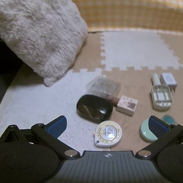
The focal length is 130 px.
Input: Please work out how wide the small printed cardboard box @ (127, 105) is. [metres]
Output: Roughly 0.041 metres
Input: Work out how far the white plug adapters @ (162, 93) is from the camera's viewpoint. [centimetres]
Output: Roughly 28.7 centimetres
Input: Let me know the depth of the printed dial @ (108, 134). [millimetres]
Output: Roughly 227 millimetres
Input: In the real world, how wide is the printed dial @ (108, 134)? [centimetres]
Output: Roughly 5.3 centimetres
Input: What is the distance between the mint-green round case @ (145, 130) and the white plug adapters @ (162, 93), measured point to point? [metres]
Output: Roughly 0.110 metres
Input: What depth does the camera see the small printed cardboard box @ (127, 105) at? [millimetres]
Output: Roughly 265 millimetres
